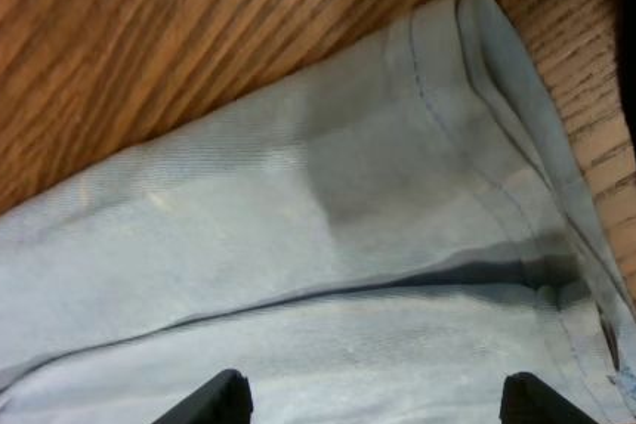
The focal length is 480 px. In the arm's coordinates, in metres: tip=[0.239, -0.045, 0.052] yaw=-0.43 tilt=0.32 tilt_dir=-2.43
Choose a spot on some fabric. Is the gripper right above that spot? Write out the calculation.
Fabric: pixel (340, 244)
Going straight down, the gripper lands at: (403, 211)
Gap right in the picture ≈ -0.018 m
Gap up in the picture ≈ -0.016 m
Picture right, in the arm's axes = (cos(yaw), sin(yaw)) = (cos(-0.43), sin(-0.43)) = (0.909, -0.417)
Picture up, in the arm's axes = (-sin(yaw), cos(yaw)) = (0.417, 0.909)
Move = gap right × picture right + gap up × picture up = -0.018 × (0.909, -0.417) + (-0.016) × (0.417, 0.909) = (-0.023, -0.007) m
Target = tip + move = (0.239, -0.045) + (-0.023, -0.007) = (0.216, -0.052) m
Distance to move = √((-0.023)² + (-0.007)²) = 0.024 m
Lined up (within 0.02 m)? 0.024 ≥ 0.02, so no
